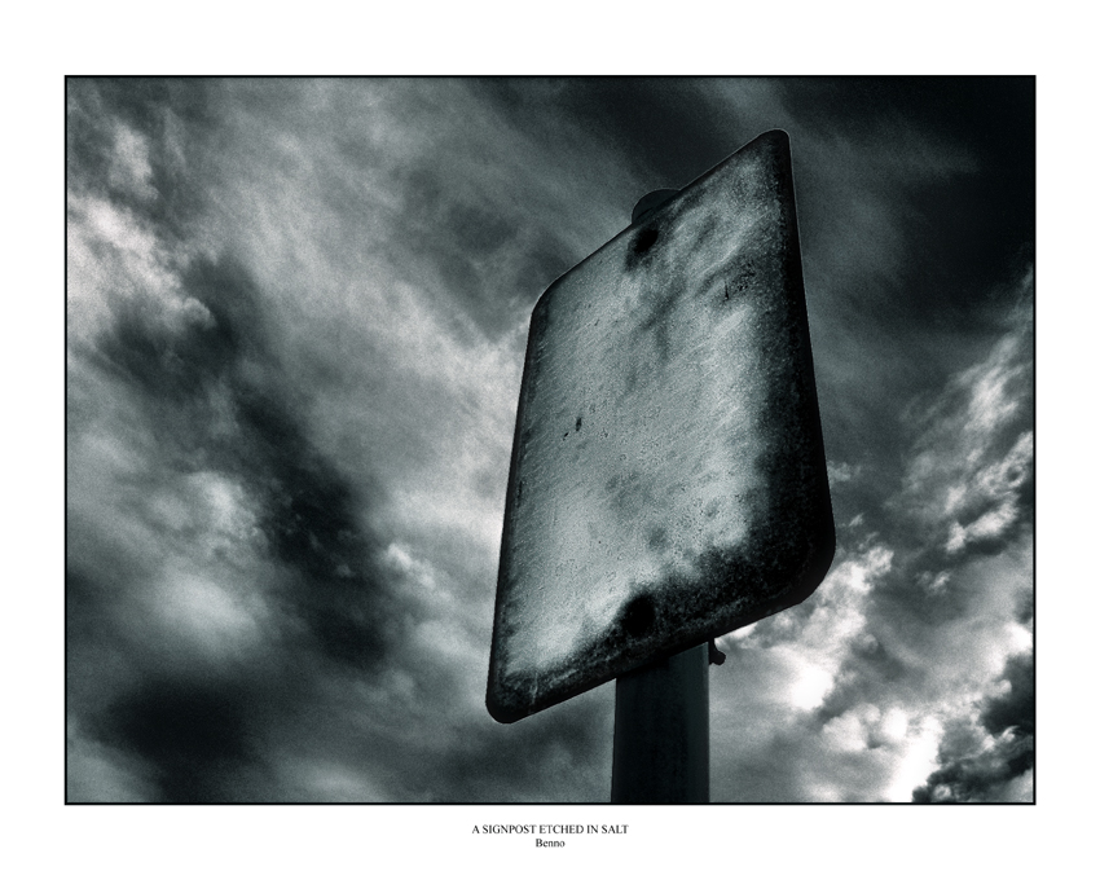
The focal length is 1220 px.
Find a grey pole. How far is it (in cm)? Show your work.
Pixel: (663, 707)
Endpoints: (658, 194), (663, 800)
Span in pixels = √((663 - 658)² + (800 - 194)²) = 606 px
Physical span ≈ 45.0 cm
Depth = focal length × physical span / span in pixels = 1220 × 45.0 / 606 = 90.6 cm
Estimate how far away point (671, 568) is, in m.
0.943
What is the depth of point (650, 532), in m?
0.980
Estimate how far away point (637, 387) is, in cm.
107.6
